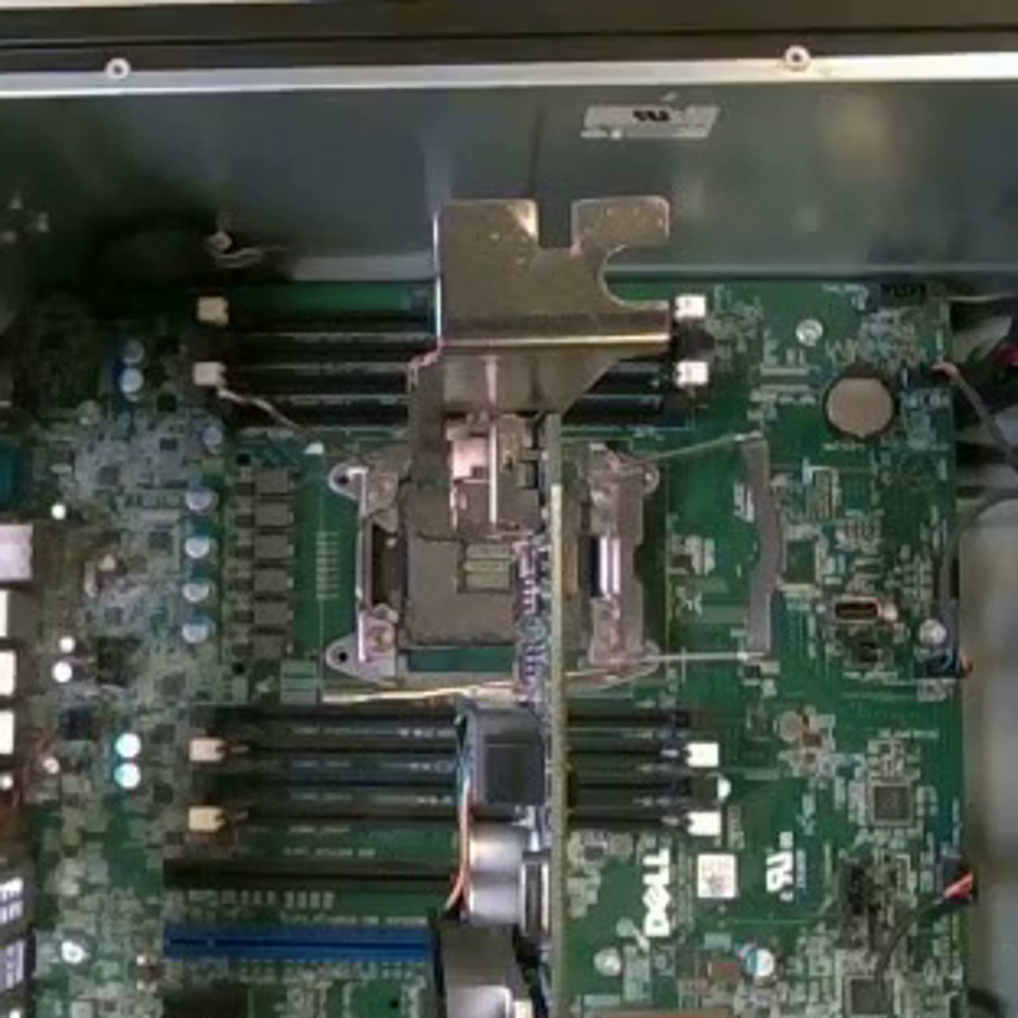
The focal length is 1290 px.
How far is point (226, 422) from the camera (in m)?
0.409
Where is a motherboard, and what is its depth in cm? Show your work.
Position in the image: (243, 761)
Endpoints: (19, 774), (959, 757)
Size in pixels = sqrt((959 - 19)**2 + (774 - 757)**2) = 940 px
Actual size ~ 28.7 cm
Distance = focal length * actual size / size in pixels = 1290 * 28.7 / 940 = 39.4 cm
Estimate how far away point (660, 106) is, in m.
0.277
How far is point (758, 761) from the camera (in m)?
0.387
